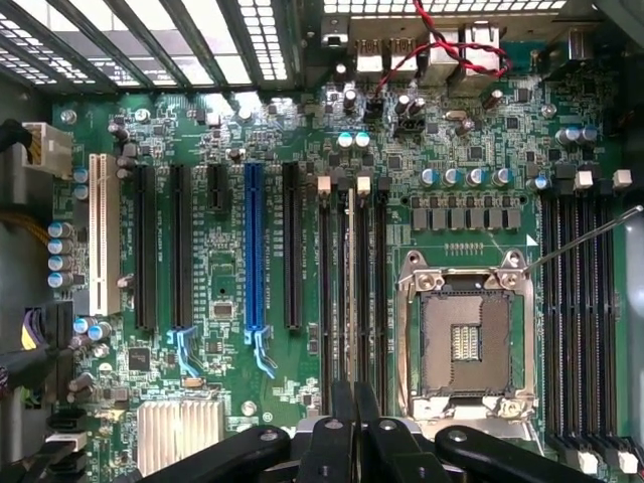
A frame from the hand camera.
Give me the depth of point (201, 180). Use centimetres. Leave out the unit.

22.3

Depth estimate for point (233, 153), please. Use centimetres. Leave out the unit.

22.1

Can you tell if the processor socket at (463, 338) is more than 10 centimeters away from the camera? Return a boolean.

true

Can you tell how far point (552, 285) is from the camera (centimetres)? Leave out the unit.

21.8

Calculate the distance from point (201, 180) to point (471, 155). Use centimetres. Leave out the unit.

15.2

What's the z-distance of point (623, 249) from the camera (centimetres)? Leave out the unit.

22.0

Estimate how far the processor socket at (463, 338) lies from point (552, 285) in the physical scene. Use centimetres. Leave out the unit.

5.8

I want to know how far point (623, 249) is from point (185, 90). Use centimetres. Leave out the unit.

26.2

